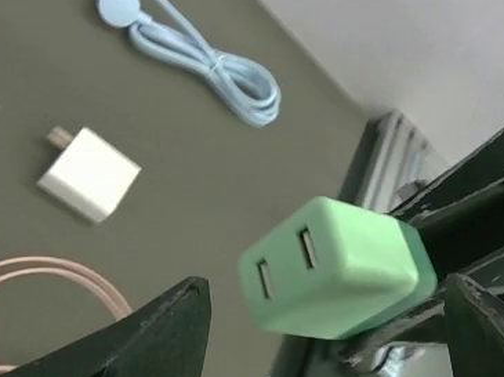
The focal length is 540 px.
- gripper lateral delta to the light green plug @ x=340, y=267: right 4 mm
